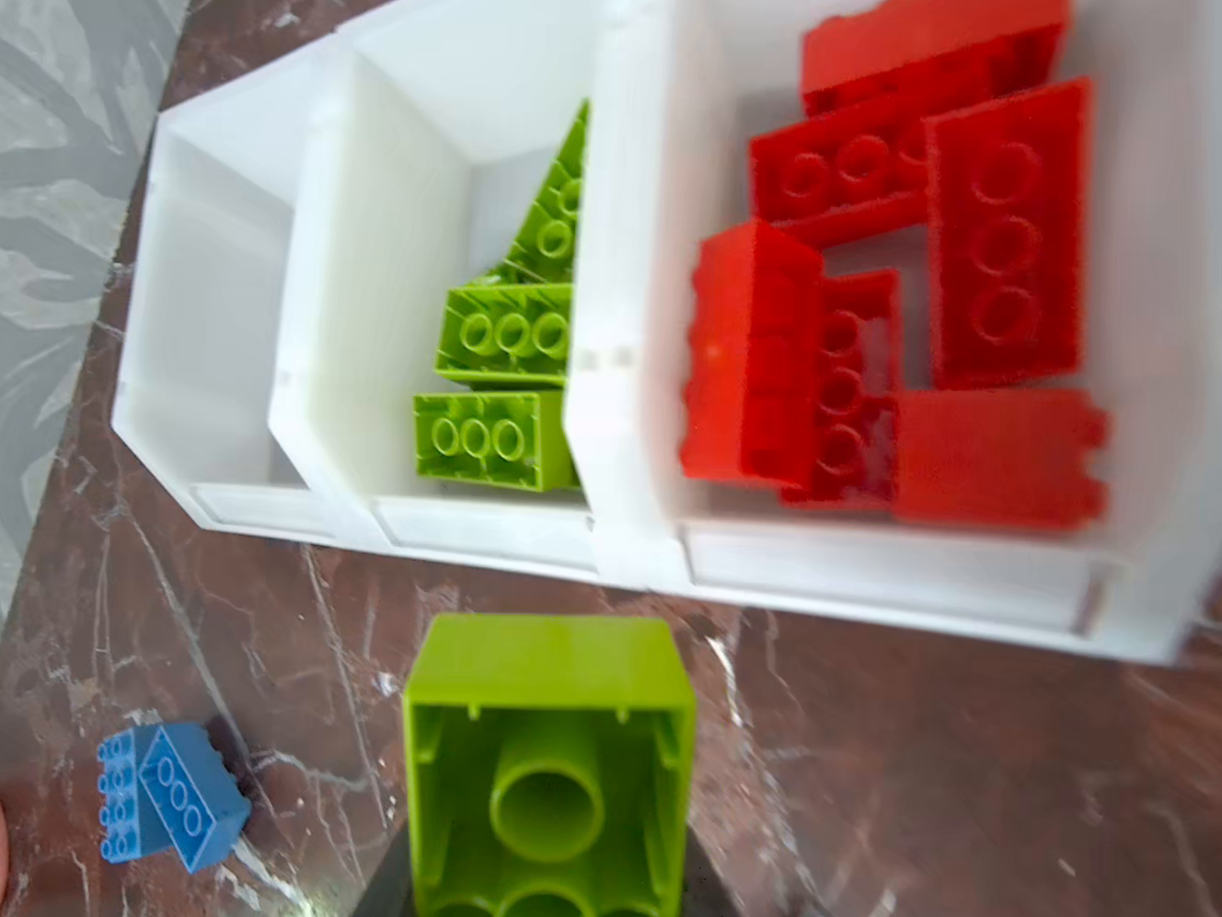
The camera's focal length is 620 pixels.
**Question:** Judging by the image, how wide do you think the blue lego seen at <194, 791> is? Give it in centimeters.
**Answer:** 4.4 cm

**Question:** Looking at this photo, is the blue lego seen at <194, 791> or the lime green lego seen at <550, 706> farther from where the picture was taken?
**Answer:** the blue lego

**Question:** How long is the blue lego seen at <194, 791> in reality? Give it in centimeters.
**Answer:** 7.3 cm

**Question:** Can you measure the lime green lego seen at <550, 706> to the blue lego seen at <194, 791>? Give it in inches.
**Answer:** 12.7 in

